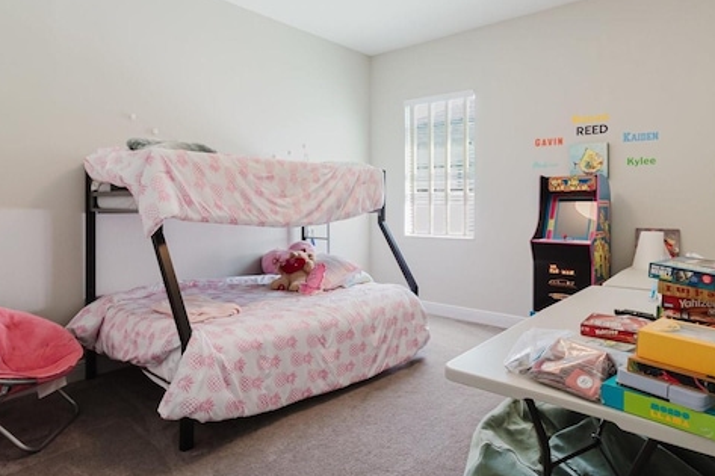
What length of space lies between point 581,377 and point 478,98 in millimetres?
3492

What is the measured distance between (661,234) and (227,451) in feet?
9.56

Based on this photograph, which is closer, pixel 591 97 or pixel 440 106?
pixel 591 97

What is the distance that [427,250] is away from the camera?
15.1 ft

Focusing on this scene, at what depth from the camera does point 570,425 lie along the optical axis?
6.04 feet

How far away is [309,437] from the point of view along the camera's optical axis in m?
2.30

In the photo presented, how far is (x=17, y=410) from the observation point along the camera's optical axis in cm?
257

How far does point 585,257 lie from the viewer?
3.04 m

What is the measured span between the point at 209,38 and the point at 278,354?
255cm

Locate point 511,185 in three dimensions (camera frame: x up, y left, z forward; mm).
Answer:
(469, -1343, 3958)

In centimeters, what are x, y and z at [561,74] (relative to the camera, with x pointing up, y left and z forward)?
(132, -165, 361)

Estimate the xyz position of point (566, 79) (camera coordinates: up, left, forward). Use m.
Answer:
(1.28, -1.68, 3.59)

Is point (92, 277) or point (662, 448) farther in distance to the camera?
point (92, 277)

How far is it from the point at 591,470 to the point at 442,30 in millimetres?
3736

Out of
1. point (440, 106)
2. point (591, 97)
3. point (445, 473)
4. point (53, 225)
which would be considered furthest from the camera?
point (440, 106)

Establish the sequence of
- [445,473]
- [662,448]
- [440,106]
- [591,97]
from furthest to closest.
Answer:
[440,106] → [591,97] → [445,473] → [662,448]

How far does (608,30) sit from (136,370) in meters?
4.21

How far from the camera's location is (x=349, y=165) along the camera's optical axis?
319cm

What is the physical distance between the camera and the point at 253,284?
3442 mm

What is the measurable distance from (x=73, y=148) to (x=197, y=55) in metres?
1.16

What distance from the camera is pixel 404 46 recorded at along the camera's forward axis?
4.55 m

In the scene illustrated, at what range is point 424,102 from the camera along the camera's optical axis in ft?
14.7

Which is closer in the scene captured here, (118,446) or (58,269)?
(118,446)
